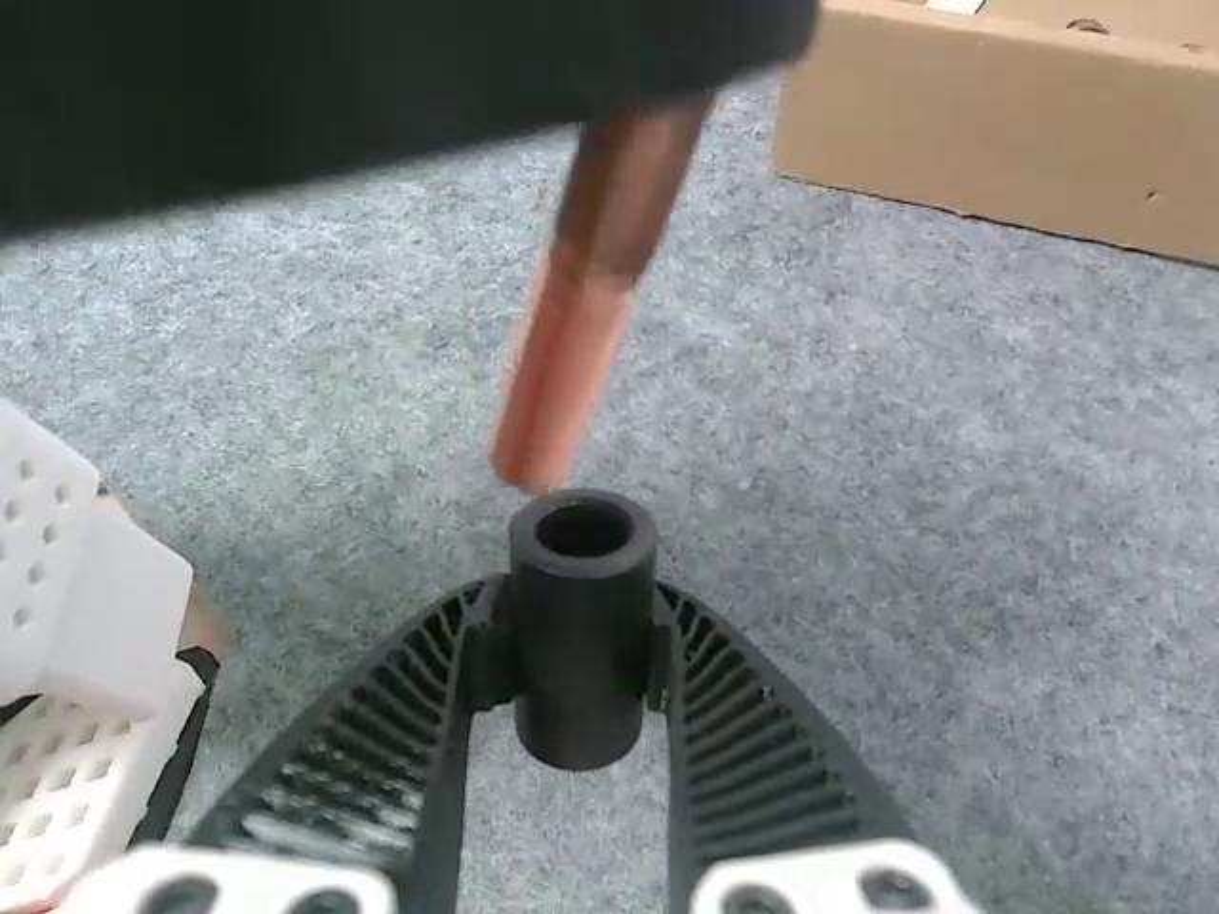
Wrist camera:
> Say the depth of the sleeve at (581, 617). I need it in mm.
108 mm.
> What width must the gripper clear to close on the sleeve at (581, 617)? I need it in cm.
1.9 cm.
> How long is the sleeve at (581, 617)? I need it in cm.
4.0 cm.
